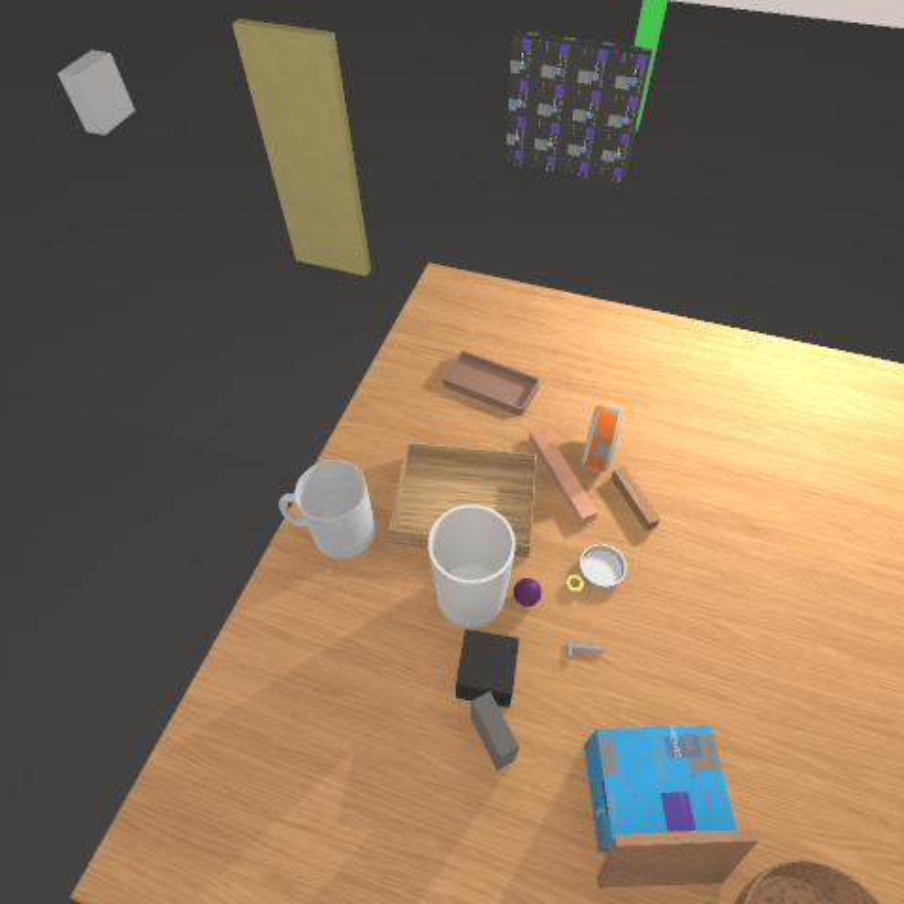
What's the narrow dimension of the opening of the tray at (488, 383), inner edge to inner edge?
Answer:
Roughly 0.06 metres.
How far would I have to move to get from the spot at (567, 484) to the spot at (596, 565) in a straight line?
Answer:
Roughly 0.11 metres.
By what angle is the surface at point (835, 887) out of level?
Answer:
Roughly 79°.
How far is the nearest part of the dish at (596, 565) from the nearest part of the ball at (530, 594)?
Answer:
Roughly 0.06 metres.
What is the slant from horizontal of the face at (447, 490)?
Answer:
Roughly 0°.
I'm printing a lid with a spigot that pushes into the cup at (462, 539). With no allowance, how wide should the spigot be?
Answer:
Roughly 0.08 metres.
